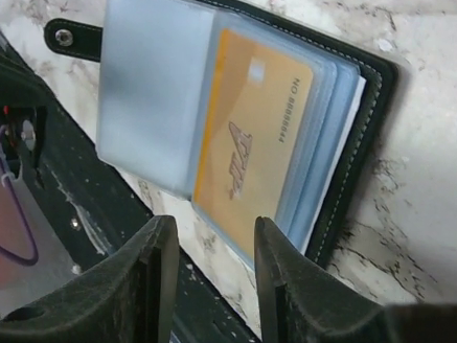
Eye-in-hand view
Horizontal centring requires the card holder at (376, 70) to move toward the left.
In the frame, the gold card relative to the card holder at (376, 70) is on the left.
